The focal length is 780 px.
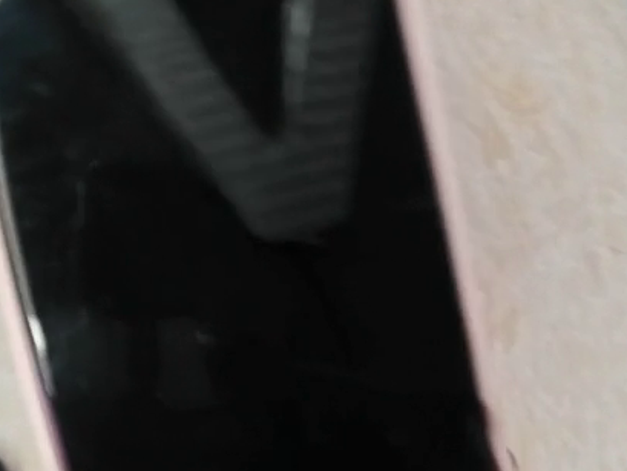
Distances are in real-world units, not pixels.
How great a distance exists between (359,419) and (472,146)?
1.048 feet

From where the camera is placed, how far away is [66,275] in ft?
0.39

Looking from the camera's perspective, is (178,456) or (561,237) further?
(561,237)

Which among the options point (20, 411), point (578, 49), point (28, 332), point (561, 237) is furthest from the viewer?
point (578, 49)

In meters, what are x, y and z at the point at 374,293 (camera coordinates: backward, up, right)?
(-0.128, -0.010, 0.010)

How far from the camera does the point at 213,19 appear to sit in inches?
4.73

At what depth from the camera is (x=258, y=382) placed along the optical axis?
12.5 centimetres

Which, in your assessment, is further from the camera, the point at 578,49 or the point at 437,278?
the point at 578,49

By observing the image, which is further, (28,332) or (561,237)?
(561,237)

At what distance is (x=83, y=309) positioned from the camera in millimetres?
118

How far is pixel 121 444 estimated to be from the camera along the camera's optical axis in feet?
0.39

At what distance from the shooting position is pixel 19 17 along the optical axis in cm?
11.4

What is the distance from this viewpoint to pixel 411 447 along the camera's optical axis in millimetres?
131

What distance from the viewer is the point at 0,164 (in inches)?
4.52

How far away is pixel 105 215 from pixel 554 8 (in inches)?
18.84

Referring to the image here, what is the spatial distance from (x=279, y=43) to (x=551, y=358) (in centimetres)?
32.7

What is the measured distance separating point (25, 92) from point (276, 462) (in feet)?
0.23

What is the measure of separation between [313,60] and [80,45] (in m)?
0.04

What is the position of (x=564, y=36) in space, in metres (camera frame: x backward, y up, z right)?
(-0.518, 0.138, 0.175)

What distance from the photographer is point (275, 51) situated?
12.3cm

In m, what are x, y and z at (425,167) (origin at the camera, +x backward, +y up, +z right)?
(-0.129, 0.011, 0.019)

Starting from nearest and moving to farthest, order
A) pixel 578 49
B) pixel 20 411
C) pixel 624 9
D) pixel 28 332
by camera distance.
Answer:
pixel 28 332
pixel 20 411
pixel 578 49
pixel 624 9
